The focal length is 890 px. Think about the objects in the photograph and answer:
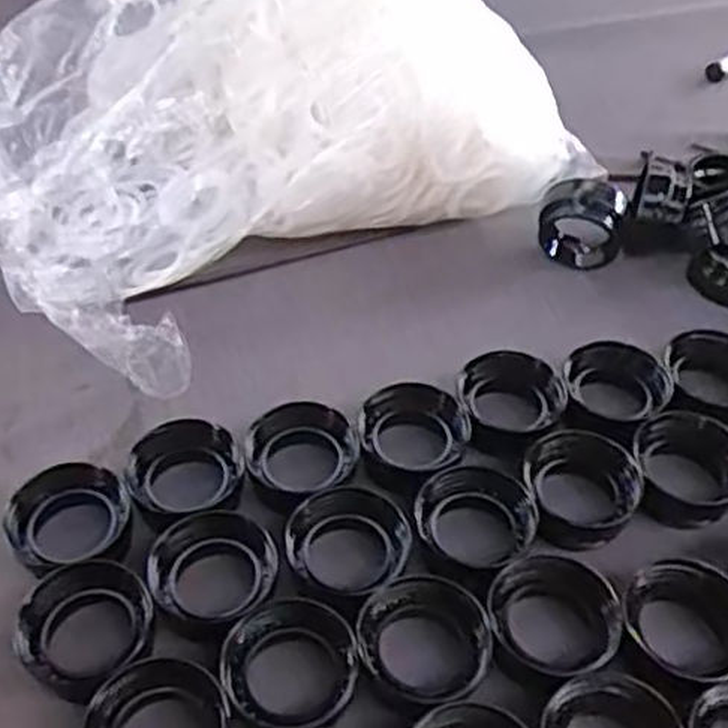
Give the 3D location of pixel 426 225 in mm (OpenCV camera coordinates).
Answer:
(48, -106, 690)

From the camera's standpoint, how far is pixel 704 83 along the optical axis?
0.884 metres

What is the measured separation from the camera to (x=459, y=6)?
0.615 metres

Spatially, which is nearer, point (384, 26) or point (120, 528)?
point (120, 528)

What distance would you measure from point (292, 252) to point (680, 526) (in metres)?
0.342

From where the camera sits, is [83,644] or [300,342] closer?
[83,644]

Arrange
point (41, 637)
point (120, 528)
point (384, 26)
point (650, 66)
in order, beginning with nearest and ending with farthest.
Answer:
point (41, 637), point (120, 528), point (384, 26), point (650, 66)

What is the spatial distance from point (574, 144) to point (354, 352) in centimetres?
23.2

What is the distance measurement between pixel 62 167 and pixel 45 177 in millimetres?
15

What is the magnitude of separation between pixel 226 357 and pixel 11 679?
0.242 m

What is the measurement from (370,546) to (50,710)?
7.44 inches

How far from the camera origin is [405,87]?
1.980 ft

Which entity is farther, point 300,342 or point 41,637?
point 300,342

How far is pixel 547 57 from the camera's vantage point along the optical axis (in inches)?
36.99

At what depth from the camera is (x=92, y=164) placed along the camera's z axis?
1.878ft

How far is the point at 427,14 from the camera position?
1.983ft

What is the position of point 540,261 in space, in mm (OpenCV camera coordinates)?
(133, -78, 679)

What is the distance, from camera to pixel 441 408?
0.549 meters

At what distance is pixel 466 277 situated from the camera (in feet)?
2.195

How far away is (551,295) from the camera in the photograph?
0.652 metres

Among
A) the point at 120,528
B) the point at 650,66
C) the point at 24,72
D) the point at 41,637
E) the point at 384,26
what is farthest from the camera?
the point at 650,66

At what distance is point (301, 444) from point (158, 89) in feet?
0.838

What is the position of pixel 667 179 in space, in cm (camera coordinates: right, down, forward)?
(22.2, -13.6, 66.0)
